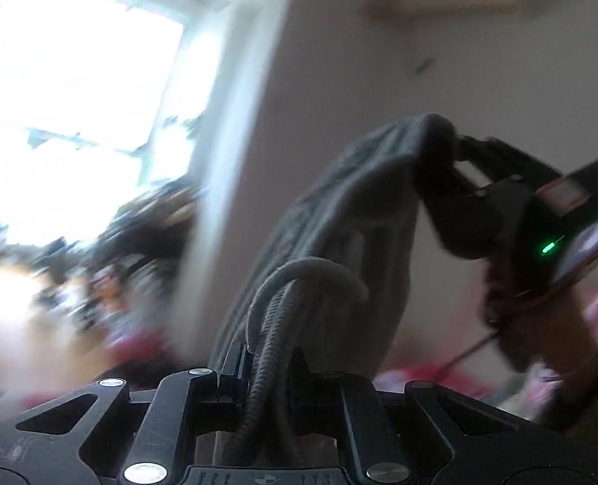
Camera-wise, the point at (283, 112) or the point at (7, 436), which is closer?
point at (7, 436)
Please compute the straight-line distance between the point at (7, 436) and the point at (82, 341). Give it in centimetres. Roughly is fine. Just the number.
244
what depth is the point at (62, 451) at
Give it in centimetres. Roughly is fine. Just the number.
6
Estimate the distance between the camera and the point at (299, 114). Give it in centimetres. Roughly is fine. Just the number.
218
Order the point at (349, 78) and the point at (413, 330) by distance to the camera: which is closest?
point at (413, 330)
Give the 3D distance separating the point at (299, 114) and the point at (413, 330). Give it in centimetres. Roughly is fine. Just the number.
129
Estimate the distance that separates the point at (349, 78) and the point at (62, 451). Give it in centimetres. Roughly is fine. Just the number.
256
Depth reading at the point at (82, 341) (centimetres)? Roughly is fine. Just the number.
211
